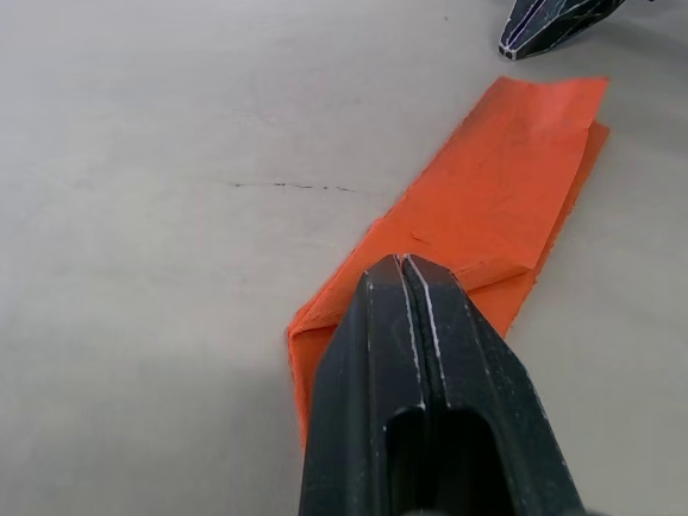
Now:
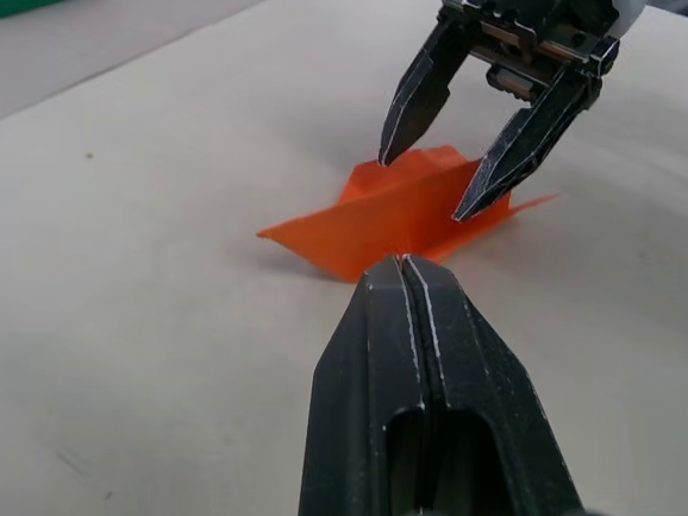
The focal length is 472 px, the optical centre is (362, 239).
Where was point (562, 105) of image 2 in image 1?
out of view
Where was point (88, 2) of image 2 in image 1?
out of view
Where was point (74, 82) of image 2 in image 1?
out of view
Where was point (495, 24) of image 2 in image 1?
out of view
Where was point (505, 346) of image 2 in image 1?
on the gripper
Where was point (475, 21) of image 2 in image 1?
out of view
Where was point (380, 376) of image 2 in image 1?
on the gripper
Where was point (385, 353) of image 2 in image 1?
on the gripper
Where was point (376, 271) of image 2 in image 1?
on the gripper
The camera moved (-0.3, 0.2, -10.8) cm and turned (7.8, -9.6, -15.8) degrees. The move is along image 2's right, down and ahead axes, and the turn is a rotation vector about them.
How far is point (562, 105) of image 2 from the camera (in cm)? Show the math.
In image 1: out of view, so can't triangulate
Estimated depth ≈ 18.9 cm
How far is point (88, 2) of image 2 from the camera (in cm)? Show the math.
In image 1: out of view, so can't triangulate
Estimated depth ≈ 37.3 cm
